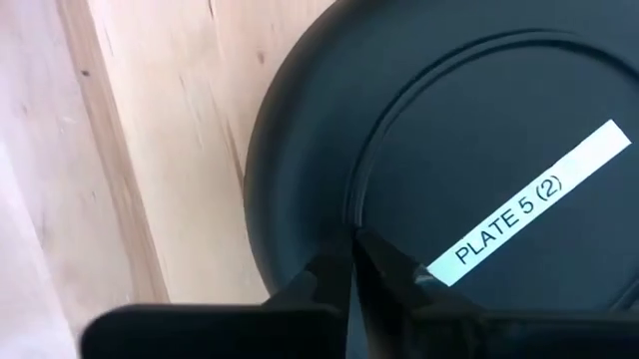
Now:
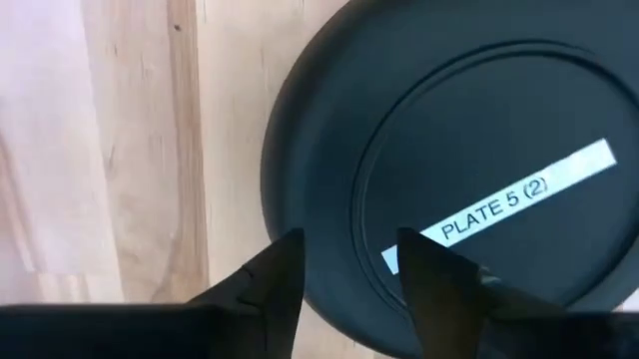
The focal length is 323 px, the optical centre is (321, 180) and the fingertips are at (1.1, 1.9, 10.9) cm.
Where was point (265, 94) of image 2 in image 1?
[195, 125]
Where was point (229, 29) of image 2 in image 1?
[139, 59]
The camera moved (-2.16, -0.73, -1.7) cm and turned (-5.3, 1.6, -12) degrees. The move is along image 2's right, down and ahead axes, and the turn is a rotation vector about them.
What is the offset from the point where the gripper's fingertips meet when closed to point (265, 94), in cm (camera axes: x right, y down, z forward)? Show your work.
In image 1: (195, 125)
Lens distortion: small
With the camera's turn undone = (195, 125) rotated by (5.3, -1.6, 12) degrees = (199, 66)
Shift in x = 199 − 265 = -66 px
Pixels from centre = 199 − 321 = -122 px
Depth = (focal length × move right − pixels from centre × move ahead) / shift = (323 × (-2.16) − (-122) × (-1.7)) / (-66) = (-697.68 − 207.4) / (-66) = -905.08 / (-66) = 13.7 cm
Right of the camera = (x − centre x) × depth / focal length = (265 − 321) × 13.7 / 323 = -2.4 cm
Down from the camera = (y − centre y) × depth / focal length = (94 − 180) × 13.7 / 323 = -3.6 cm
From the fingertips = (right, down, depth) − fingertips = (-2.4, -3.6, 13.7) − (1.1, 1.9, 10.9) = (-3.5, -5.5, 2.8) cm
Between the fingers? no
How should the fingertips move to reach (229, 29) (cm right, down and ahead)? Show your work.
In image 1: (139, 59)
Lens distortion: small
With the camera's turn undone = (139, 59) rotated by (5.3, -1.6, 12) degrees = (153, -18)
Shift in x = 153 − 229 = -76 px
Pixels from centre = 153 − 321 = -168 px
Depth = (focal length × move right − pixels from centre × move ahead) / shift = (323 × (-2.16) − (-168) × (-1.7)) / (-76) = (-697.68 − 285.6) / (-76) = -983.28 / (-76) = 12.9 cm
Right of the camera = (x − centre x) × depth / focal length = (229 − 321) × 12.9 / 323 = -3.7 cm
Down from the camera = (y − centre y) × depth / focal length = (29 − 180) × 12.9 / 323 = -6.0 cm
From the fingertips = (right, down, depth) − fingertips = (-3.7, -6.0, 12.9) − (1.1, 1.9, 10.9) = (-4.8, -7.9, 2.0) cm
Between the fingers? no
